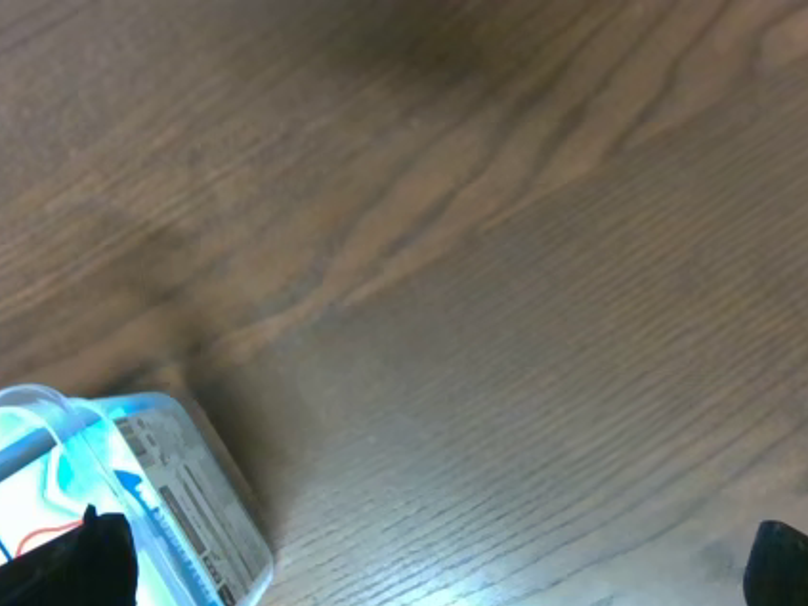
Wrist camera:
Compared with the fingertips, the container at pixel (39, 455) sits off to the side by 0.185 metres to the left.
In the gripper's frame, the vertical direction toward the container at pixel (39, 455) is down.
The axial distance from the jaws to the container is 0.162 metres.
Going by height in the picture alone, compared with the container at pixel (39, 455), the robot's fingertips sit lower.
